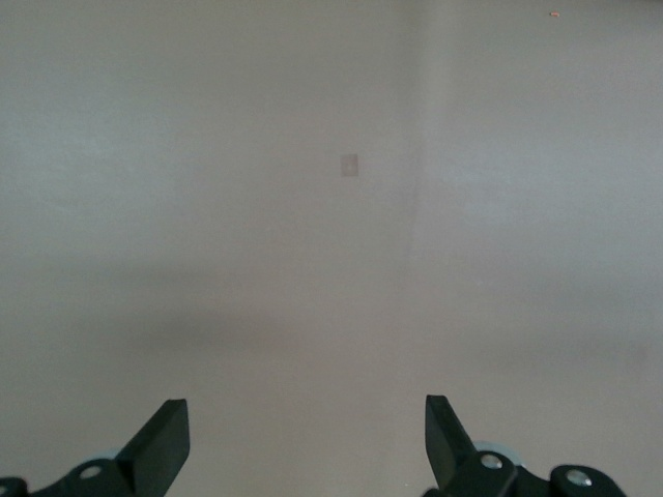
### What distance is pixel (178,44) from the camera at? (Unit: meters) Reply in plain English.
Measured from the camera, pixel (178,44) is 0.525 m away.

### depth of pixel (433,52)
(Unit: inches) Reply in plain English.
From the viewpoint of this photo, pixel (433,52) is 21.0 in away.

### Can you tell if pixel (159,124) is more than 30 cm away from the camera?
yes

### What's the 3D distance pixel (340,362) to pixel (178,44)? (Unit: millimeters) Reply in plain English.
Pixel (340,362) and pixel (178,44) are 485 mm apart.

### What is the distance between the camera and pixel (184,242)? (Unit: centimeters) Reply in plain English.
The z-distance from the camera to pixel (184,242) is 55.1 cm.

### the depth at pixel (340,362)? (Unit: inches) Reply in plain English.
Looking through the camera, pixel (340,362) is about 22.6 in away.

